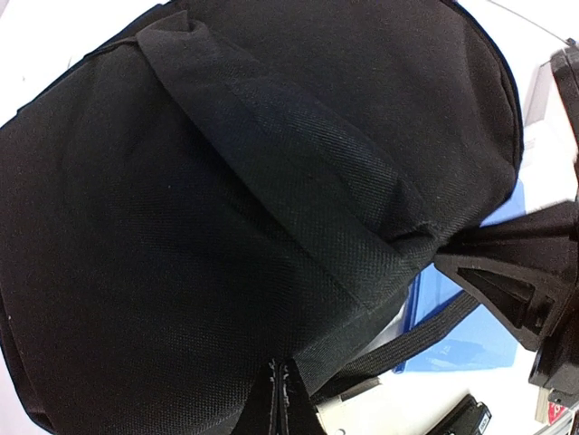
Quick one: depth of point (x=389, y=277)? Answer in mm. Reply in plain English. Roughly 102 millimetres.
Check whether point (x=293, y=280) lies at a greater depth than point (x=88, y=189). Return a boolean. false
depth from camera for point (x=111, y=52)
Answer in mm. Reply in plain English. Somewhere near 170 millimetres.
camera to point (x=140, y=300) distance pls
Answer in mm. Reply in plain English. About 114 millimetres.
Between point (x=474, y=247) and point (x=546, y=138), which is at greater depth? Reply in plain English. Point (x=546, y=138) is the more distant one.
